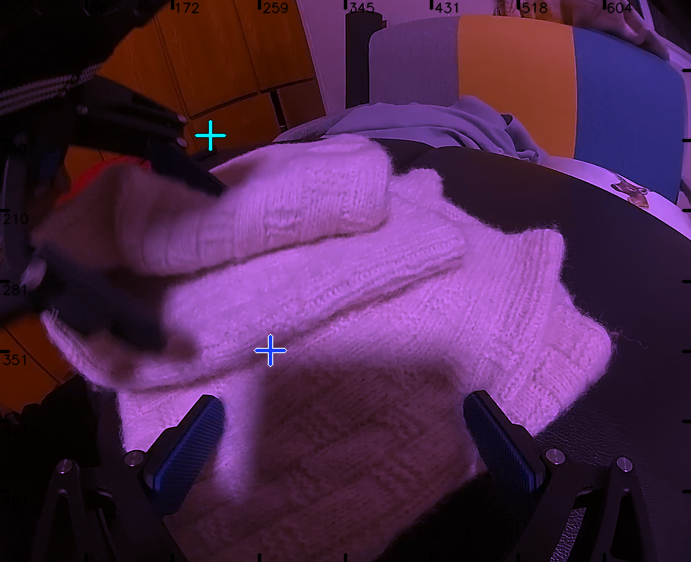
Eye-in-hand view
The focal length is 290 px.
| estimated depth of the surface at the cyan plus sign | 101cm |
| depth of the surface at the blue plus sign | 12cm |
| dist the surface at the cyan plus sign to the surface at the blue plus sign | 123cm |
